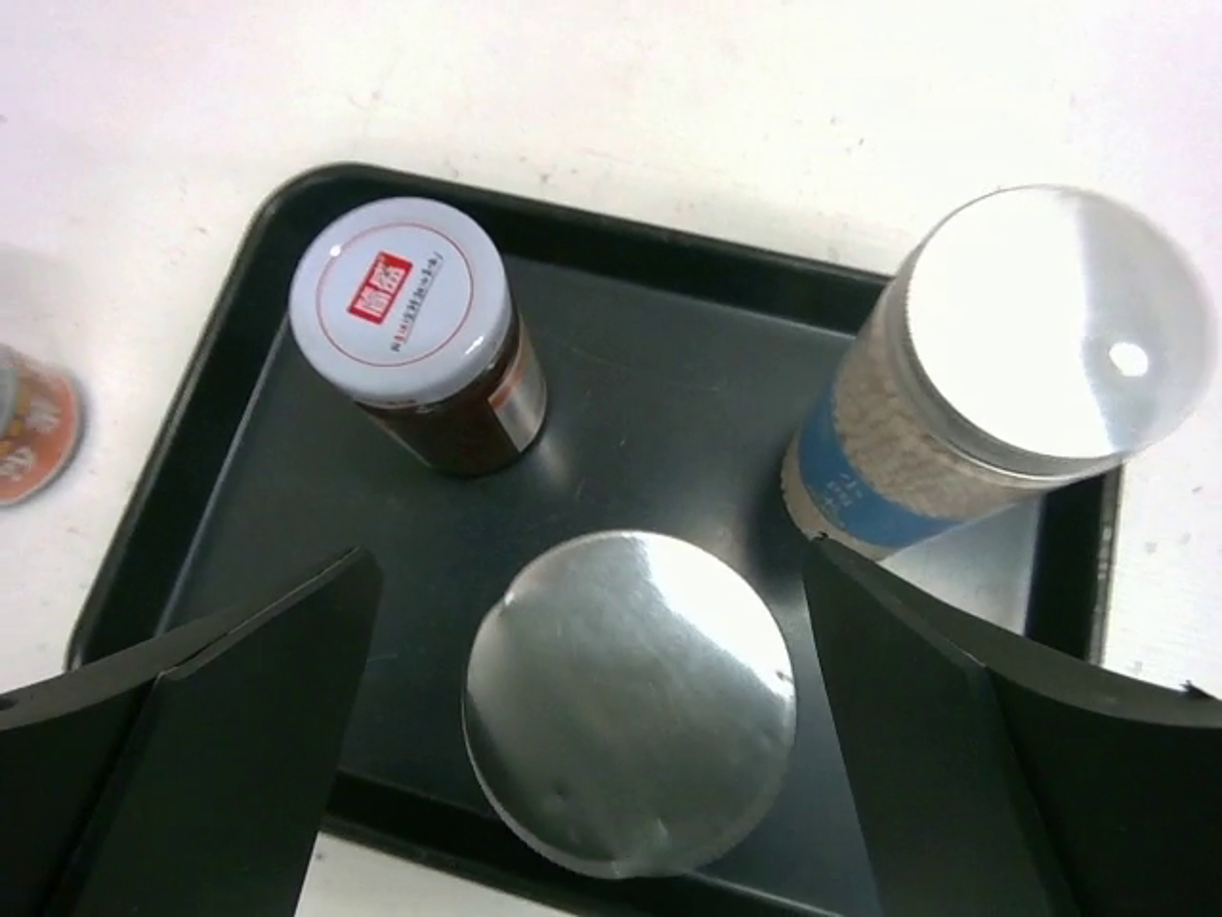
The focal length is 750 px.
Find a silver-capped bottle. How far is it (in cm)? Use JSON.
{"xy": [631, 734], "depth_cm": 12.6}
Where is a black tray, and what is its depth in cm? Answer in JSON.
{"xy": [669, 402], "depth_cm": 29.8}
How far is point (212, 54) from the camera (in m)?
0.35
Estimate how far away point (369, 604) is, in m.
0.15
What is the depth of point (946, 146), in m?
0.32
